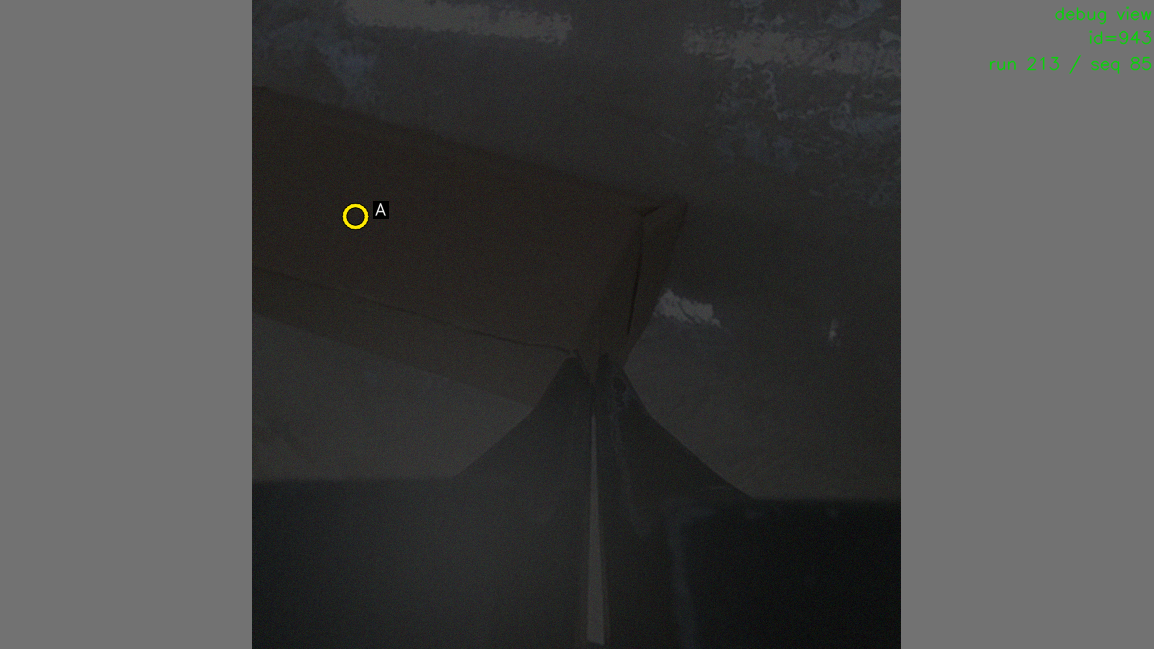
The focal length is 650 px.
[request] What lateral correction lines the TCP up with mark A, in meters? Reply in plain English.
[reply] The off-center distance of mark A from the gripper centerline is 0.050 meters to the left.
